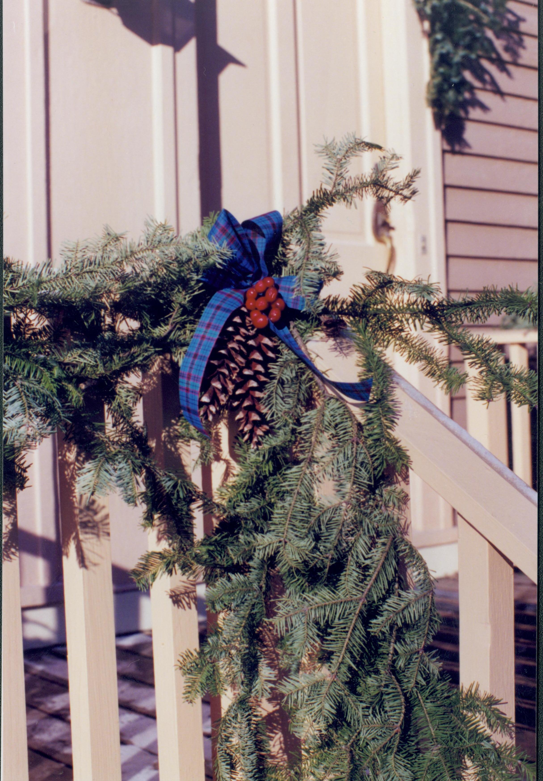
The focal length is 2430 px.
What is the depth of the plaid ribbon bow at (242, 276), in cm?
232.1
